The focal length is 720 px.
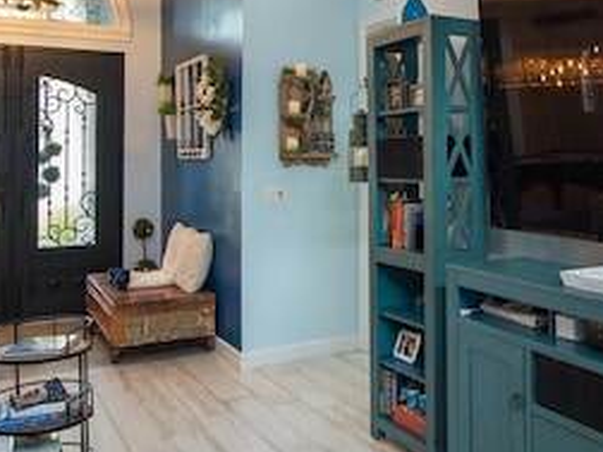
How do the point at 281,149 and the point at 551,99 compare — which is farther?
the point at 281,149

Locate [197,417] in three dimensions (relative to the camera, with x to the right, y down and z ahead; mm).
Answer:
(-508, 972, 3927)

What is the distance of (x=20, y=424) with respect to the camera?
2.90 meters

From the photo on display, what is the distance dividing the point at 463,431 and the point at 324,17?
3.07 metres

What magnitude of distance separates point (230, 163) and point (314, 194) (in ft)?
1.94

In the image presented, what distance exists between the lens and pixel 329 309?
4948 mm

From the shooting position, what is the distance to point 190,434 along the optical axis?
3.70 meters

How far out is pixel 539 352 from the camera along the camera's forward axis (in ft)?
7.42

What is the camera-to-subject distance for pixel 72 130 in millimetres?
6446

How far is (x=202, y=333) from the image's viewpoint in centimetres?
506

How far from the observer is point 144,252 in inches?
262

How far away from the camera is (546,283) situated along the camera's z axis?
7.52ft

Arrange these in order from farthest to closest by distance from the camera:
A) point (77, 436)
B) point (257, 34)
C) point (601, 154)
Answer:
1. point (257, 34)
2. point (77, 436)
3. point (601, 154)

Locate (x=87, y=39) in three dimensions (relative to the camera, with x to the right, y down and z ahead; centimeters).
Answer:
(-181, -162, 642)

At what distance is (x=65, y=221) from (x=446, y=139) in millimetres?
4390

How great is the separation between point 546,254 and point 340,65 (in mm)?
2460

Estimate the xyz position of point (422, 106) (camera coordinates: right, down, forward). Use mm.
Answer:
(516, -506, 2972)

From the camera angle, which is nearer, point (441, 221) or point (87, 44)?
point (441, 221)

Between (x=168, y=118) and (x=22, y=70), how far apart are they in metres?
1.27

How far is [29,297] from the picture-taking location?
252 inches

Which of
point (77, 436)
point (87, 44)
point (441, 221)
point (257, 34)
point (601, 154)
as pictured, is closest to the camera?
point (601, 154)

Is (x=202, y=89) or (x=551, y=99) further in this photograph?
(x=202, y=89)

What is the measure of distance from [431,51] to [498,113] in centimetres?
37
